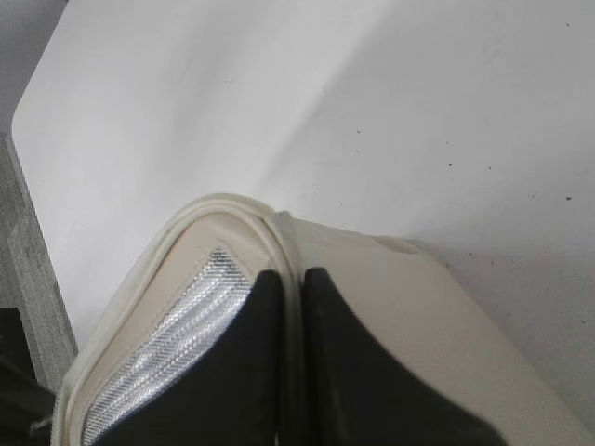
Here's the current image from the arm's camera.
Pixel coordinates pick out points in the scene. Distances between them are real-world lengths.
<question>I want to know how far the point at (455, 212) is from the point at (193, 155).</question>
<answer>Close to 21.8 cm.</answer>
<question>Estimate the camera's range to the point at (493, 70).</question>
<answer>The depth is 22.1 cm.</answer>
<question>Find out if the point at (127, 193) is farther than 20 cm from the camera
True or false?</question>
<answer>true</answer>
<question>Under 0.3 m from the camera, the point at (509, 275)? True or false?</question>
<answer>true</answer>
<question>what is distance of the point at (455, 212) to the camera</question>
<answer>Somewhere near 22.9 cm.</answer>
